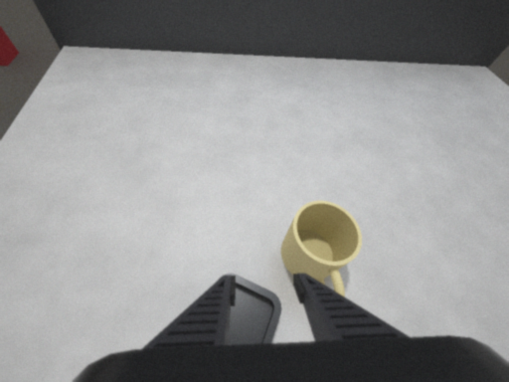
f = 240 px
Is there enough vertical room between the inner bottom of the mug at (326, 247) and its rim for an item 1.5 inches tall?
Yes
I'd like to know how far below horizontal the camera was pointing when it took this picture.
56 deg
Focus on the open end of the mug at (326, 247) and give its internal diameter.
2.7 inches
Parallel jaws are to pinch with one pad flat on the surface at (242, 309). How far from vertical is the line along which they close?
0 deg
